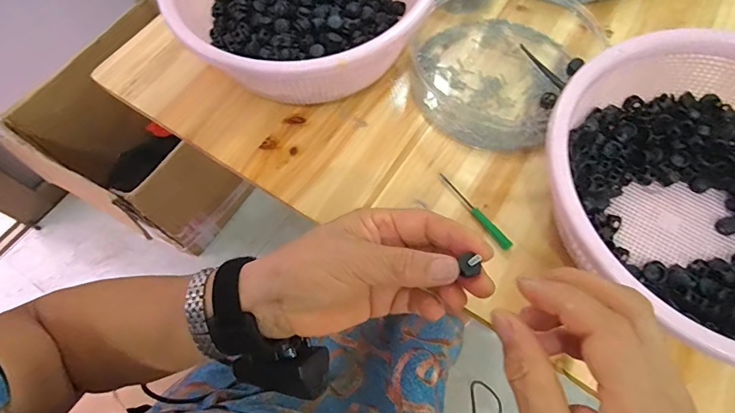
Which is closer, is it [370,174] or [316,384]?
[316,384]

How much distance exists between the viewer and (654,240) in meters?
0.386

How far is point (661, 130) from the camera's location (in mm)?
405

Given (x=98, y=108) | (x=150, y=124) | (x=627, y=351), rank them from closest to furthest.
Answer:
(x=627, y=351)
(x=98, y=108)
(x=150, y=124)

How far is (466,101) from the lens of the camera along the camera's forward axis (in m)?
0.462

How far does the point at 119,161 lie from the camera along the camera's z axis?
4.106 feet

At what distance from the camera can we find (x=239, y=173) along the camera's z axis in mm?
444

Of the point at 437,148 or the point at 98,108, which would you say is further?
the point at 98,108

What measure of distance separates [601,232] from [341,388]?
16.54 inches

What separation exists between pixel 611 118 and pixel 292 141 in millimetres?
320

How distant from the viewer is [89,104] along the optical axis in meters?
1.084

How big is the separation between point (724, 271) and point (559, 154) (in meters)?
0.183

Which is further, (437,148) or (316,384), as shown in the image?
(437,148)

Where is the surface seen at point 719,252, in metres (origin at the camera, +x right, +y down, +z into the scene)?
(0.322, 0.042, 0.382)

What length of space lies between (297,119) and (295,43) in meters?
0.080

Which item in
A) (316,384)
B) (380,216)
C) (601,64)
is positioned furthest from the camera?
(601,64)

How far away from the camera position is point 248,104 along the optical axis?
1.589ft

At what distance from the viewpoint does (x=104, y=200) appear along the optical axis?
41.97 inches

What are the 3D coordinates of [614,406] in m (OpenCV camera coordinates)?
(0.098, 0.079, 0.166)

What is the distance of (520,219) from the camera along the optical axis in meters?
0.406

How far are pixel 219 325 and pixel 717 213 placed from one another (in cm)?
45.2

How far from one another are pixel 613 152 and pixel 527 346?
11.67 inches

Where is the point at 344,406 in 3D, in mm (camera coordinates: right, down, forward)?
(-33, 280, 583)
